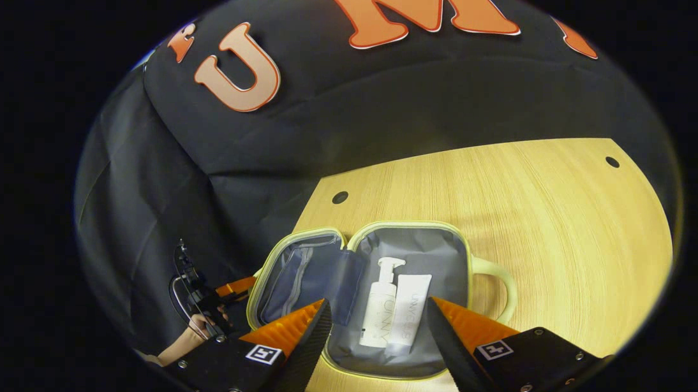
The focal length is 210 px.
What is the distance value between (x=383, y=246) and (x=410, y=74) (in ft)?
1.382

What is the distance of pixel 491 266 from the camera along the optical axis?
0.246 m

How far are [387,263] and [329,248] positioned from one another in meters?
0.138

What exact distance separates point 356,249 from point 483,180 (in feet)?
1.179

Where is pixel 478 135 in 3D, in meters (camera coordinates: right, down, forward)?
(0.335, -0.194, 0.448)

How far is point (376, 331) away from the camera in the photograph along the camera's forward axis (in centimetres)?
26.0

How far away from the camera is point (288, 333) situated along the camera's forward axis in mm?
93

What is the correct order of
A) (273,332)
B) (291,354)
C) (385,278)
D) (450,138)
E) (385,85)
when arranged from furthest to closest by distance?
(450,138), (385,85), (385,278), (273,332), (291,354)

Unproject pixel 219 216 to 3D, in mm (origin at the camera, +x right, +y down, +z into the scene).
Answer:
(-543, 80, 728)

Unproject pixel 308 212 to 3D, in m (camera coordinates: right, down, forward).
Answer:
(-0.136, 0.061, 0.677)

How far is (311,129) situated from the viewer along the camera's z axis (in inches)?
20.80

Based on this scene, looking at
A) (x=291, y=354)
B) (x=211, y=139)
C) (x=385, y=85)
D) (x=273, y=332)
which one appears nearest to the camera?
(x=291, y=354)

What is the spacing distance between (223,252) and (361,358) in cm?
72.2

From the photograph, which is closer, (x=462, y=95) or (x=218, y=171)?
(x=462, y=95)

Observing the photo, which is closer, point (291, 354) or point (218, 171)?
point (291, 354)

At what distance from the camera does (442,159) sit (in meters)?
0.556

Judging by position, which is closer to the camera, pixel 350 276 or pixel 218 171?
pixel 350 276

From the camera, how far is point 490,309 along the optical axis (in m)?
0.220

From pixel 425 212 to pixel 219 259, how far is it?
78.5 cm

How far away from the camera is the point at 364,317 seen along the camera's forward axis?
0.934 ft

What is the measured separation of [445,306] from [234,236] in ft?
2.858

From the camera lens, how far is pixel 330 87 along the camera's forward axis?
412 mm

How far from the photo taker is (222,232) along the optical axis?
0.734m
